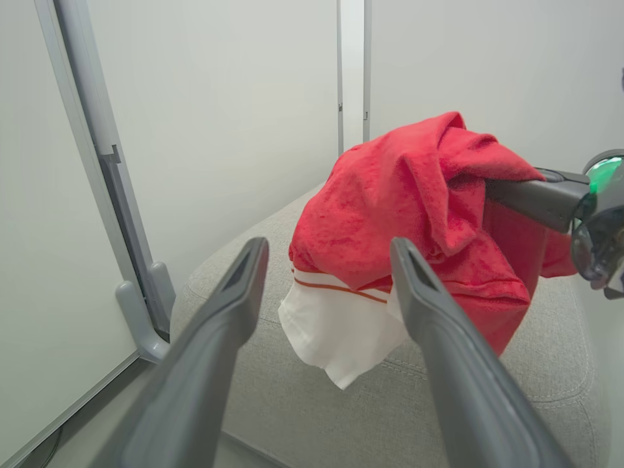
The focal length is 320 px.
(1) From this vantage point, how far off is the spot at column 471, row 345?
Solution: Approx. 6.1 cm
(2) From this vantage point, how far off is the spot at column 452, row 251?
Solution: Approx. 14.2 cm
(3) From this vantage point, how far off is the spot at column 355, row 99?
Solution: Approx. 133.5 cm
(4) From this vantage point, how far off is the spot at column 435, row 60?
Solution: Approx. 107.2 cm
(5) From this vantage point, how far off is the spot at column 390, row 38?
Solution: Approx. 112.8 cm
